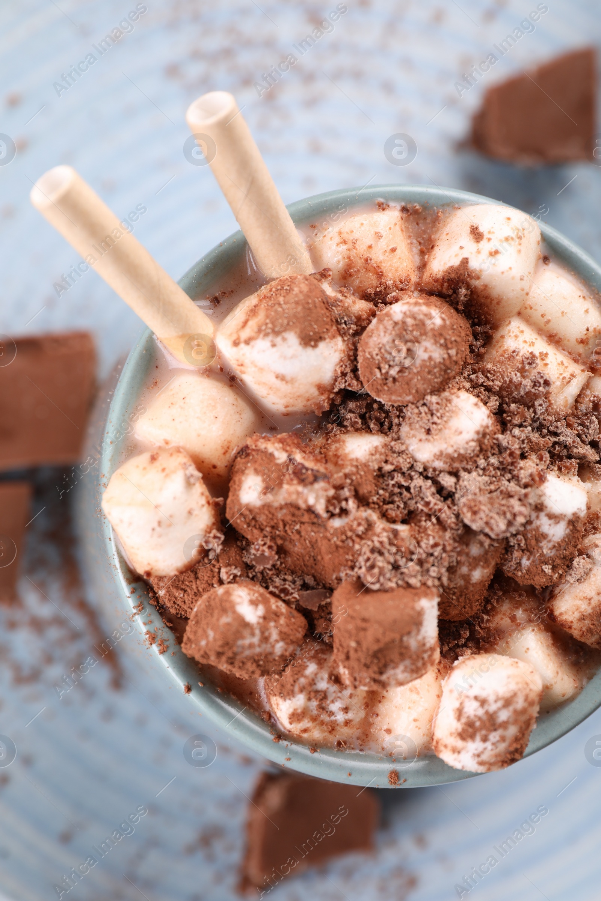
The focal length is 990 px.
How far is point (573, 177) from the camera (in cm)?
19.1
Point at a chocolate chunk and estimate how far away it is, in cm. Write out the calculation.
Pixel: (302, 825)
Endpoints: (246, 849), (374, 796)
Size in pixels = sqrt((374 - 246)^2 + (849 - 796)^2) = 139 px
Real size ≈ 2.5 cm
Depth = focal length * real size / size in pixels = 990 * 2.5 / 139 = 17.8 cm
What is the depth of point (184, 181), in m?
0.184
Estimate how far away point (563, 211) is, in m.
0.191
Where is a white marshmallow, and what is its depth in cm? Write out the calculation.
Pixel: (280, 356)
Endpoints: (226, 316), (331, 395)
Size in pixels = sqrt((331 - 226)^2 + (395 - 316)^2) = 131 px
Real size ≈ 1.7 cm
Depth = focal length * real size / size in pixels = 990 * 1.7 / 131 = 12.8 cm
